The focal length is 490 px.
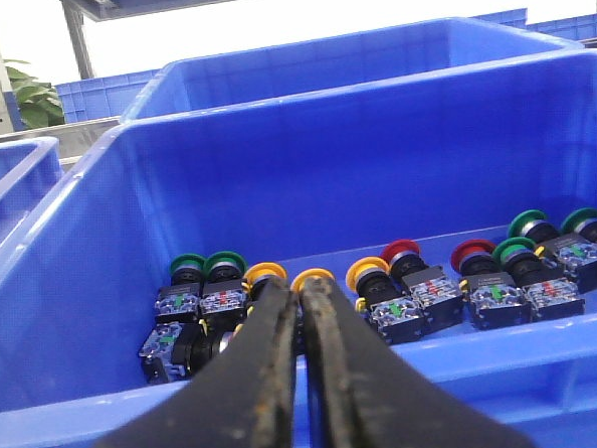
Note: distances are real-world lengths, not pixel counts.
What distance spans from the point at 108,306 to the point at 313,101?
0.223m

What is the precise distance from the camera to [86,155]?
0.348 meters

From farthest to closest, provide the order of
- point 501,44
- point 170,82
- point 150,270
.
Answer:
point 170,82
point 501,44
point 150,270

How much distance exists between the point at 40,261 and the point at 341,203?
0.876 feet

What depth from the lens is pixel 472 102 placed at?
42.0 centimetres

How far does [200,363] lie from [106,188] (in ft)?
0.454

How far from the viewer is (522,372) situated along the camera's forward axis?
17.1 centimetres

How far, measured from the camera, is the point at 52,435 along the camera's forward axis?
14.9 centimetres

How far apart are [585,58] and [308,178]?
9.84 inches

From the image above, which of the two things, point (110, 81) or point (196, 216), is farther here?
point (110, 81)

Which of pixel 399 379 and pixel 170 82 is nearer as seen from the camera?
pixel 399 379

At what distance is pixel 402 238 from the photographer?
18.74 inches

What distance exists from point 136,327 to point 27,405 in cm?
14.2

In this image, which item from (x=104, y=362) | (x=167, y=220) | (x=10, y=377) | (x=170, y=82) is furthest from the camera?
(x=170, y=82)

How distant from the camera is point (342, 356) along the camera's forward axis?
78 mm

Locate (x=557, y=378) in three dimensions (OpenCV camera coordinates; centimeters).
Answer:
(8.8, 5.2, 17.3)

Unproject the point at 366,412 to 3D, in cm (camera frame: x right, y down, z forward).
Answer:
(0.8, 2.3, 6.2)

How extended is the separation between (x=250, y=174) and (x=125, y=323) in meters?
0.162

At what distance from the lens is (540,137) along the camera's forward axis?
44.1 cm

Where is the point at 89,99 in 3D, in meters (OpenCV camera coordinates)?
(-0.563, -0.337, 1.332)

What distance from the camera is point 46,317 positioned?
0.798 ft

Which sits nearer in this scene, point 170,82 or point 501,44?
point 501,44

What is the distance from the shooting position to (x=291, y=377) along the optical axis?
93 mm
